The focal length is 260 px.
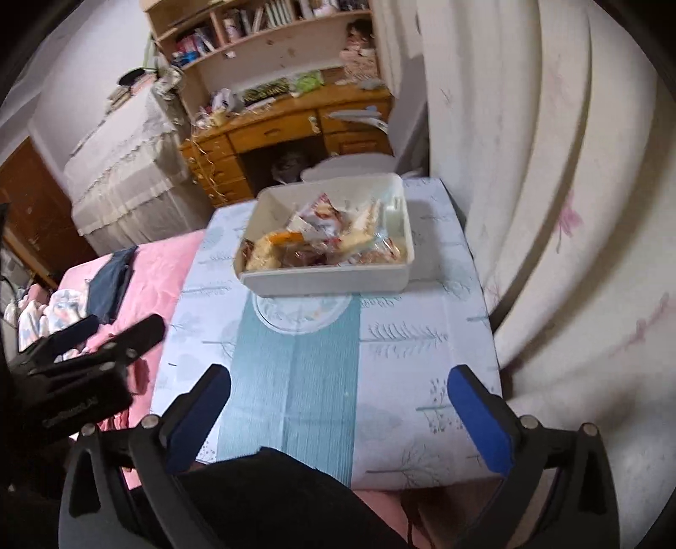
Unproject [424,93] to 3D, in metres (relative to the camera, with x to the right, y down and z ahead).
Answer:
(0.214, -0.491, 0.480)

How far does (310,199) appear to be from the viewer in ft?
1.864

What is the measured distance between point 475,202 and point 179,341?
2.160 ft

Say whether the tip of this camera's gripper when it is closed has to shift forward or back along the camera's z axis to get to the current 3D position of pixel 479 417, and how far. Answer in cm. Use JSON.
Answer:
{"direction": "back", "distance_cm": 4.7}

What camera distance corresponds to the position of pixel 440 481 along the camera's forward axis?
27.2 cm

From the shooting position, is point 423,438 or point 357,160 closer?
point 423,438

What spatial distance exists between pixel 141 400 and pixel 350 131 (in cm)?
138.3

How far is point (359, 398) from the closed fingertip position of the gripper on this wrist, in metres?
0.269

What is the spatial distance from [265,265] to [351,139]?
1.008 m

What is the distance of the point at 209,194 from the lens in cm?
141.1

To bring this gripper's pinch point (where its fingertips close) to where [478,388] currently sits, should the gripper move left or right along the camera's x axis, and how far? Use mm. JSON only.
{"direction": "right", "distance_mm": 57}

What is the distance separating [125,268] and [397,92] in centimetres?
138.5

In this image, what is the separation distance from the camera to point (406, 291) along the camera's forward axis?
1.469 feet

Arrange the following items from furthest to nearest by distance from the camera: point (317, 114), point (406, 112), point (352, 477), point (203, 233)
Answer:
point (317, 114)
point (203, 233)
point (406, 112)
point (352, 477)

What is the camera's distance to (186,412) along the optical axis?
75 mm

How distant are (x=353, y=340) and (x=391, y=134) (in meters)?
0.868

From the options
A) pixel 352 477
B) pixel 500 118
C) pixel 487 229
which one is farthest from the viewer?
pixel 487 229

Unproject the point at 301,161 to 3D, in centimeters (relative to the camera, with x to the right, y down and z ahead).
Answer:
(-26.5, -89.9, 163.3)

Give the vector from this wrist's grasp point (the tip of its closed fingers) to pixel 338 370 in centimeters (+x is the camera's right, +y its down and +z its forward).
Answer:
(-0.2, 8.9, 26.6)

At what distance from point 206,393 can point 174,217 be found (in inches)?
70.26

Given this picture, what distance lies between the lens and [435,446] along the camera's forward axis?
30.3cm

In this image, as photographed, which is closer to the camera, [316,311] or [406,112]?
[316,311]

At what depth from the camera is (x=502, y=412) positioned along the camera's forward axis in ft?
0.244

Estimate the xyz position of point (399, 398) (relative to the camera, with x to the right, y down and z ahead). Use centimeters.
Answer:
(8.9, 16.0, 35.4)

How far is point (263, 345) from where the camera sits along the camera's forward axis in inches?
17.39

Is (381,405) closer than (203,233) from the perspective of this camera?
Yes

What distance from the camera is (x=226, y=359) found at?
43.8 centimetres
